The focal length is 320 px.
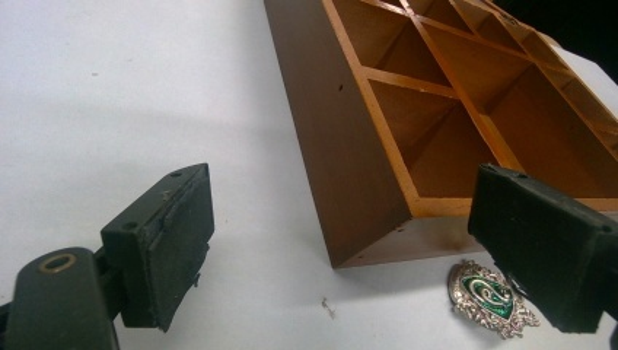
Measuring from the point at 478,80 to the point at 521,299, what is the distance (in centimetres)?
16.2

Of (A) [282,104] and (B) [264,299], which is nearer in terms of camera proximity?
(B) [264,299]

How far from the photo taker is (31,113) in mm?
119

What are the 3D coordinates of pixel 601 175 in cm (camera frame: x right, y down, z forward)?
(18.7, 0.0, 20.1)

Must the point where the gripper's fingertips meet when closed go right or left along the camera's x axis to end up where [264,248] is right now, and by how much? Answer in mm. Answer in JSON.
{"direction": "left", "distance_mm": 27}

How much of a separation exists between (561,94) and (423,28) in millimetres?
124

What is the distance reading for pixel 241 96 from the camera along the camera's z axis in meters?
0.166

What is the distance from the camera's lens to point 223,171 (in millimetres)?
137

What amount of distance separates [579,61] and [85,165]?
703 millimetres

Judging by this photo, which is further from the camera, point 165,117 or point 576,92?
point 576,92

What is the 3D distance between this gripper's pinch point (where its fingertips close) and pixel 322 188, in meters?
0.029

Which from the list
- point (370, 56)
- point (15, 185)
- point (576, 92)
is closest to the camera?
point (15, 185)

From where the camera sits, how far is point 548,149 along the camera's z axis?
0.749 feet

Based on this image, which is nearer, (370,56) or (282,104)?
(282,104)

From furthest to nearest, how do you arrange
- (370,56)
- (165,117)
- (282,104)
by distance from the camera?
(370,56)
(282,104)
(165,117)

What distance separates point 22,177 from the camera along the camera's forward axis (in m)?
0.106

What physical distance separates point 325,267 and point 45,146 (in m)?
0.115

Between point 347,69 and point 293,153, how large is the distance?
0.051 metres

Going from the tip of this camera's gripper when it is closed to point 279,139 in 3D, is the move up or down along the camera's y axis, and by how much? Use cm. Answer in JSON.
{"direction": "up", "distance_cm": 2.0}

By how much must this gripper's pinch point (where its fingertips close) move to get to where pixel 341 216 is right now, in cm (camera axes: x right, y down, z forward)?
(0.3, 1.5, 1.5)

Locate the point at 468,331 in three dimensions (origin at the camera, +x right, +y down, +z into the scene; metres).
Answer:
(0.073, 0.071, 0.143)

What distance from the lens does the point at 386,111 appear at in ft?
0.483

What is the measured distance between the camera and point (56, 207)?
0.104m

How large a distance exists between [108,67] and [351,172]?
120 mm

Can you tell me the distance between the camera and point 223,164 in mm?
139

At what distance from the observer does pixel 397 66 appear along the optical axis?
0.191 m

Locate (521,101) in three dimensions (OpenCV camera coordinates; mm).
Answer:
(166, -58, 246)
